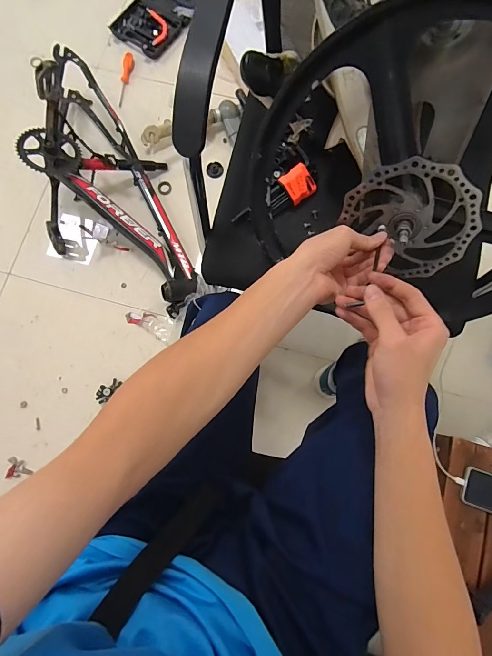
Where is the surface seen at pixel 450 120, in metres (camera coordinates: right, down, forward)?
(0.264, -0.268, 0.440)

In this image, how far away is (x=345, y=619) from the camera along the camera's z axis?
37.4cm

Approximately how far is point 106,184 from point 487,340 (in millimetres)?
1284

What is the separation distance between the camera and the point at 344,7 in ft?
1.13

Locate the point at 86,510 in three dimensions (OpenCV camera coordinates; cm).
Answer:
(-10.9, 12.4, 23.2)

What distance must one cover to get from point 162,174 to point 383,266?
3.188 ft

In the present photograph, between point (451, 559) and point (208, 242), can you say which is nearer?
point (451, 559)

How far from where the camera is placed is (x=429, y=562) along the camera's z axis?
27.5cm

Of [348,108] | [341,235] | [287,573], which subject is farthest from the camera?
[348,108]

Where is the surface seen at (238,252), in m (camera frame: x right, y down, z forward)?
(-0.014, -0.141, 0.637)

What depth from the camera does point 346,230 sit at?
36.0 cm

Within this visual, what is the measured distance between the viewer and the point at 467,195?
14.24 inches

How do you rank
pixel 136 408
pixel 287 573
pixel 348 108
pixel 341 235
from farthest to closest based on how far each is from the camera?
pixel 348 108
pixel 287 573
pixel 341 235
pixel 136 408

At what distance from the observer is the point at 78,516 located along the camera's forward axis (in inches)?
8.89

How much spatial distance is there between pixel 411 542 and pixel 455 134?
1.568 ft

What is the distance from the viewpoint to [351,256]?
41.0cm

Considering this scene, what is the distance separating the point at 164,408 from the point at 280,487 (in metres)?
0.24

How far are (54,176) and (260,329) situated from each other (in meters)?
0.94

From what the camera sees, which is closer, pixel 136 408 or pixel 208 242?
pixel 136 408

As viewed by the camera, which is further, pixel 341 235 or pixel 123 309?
pixel 123 309

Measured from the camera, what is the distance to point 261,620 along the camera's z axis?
1.185 feet

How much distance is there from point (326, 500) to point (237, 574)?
0.452ft

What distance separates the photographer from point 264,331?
13.00 inches
